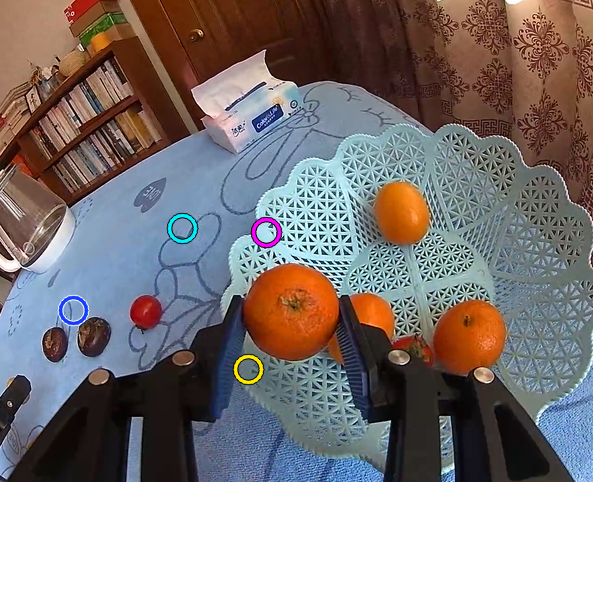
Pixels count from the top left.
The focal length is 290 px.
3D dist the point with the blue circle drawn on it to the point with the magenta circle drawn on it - 28 centimeters
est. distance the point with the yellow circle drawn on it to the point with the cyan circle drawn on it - 21 centimeters
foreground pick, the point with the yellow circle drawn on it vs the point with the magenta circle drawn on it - the point with the yellow circle drawn on it
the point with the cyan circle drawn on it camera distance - 30 centimeters
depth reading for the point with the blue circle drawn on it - 27 centimeters
